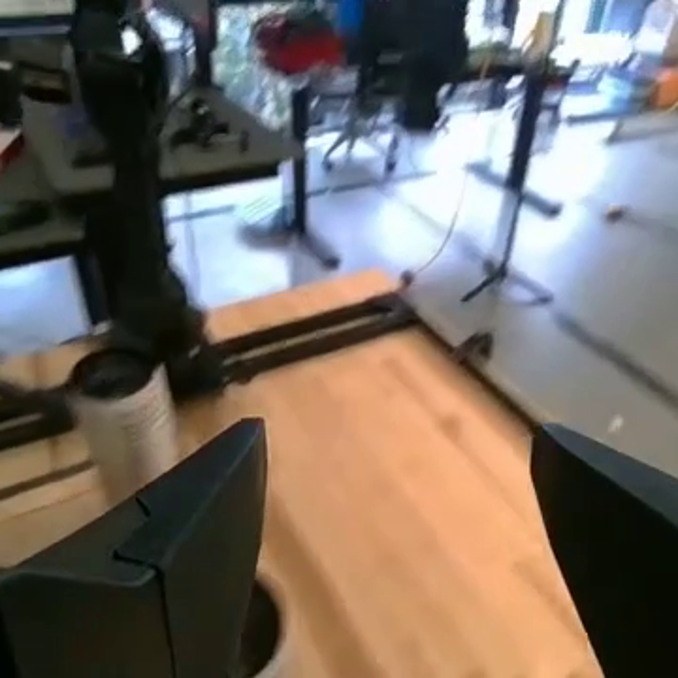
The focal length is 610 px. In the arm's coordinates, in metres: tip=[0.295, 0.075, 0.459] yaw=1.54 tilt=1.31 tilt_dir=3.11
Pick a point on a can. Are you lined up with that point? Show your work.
Can: at (117, 388)
Going straight down, the gripper lands: below the picture
Error right in the picture ~ -0.159 m
Error up in the picture ~ 0.211 m
Picture right, in the arm's axes = (cos(yaw), sin(yaw)) = (cos(1.54), sin(1.54)) = (0.031, 1.000)
Picture up, in the arm's axes = (-sin(yaw), cos(yaw)) = (-1.000, 0.031)
Move = error right * picture right + error up * picture up = -0.159 * (0.031, 1.000) + 0.211 * (-1.000, 0.031) = (-0.216, -0.152) m
Target = tip + move = (0.295, 0.075) + (-0.216, -0.152) = (0.079, -0.077) m
Distance to move = sqrt((-0.216)**2 + (-0.152)**2) = 0.264 m
Lined up (within 0.02 m)? 0.264 >= 0.02, so no
